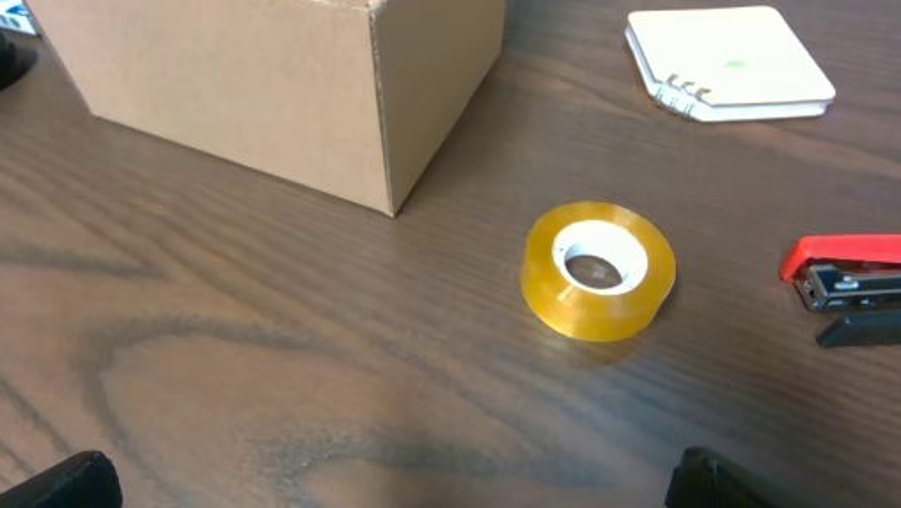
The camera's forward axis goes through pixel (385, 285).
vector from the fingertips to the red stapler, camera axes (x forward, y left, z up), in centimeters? (11.2, -17.8, 3.7)
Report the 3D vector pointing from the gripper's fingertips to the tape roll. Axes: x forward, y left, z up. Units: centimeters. (13.4, -8.2, 5.8)
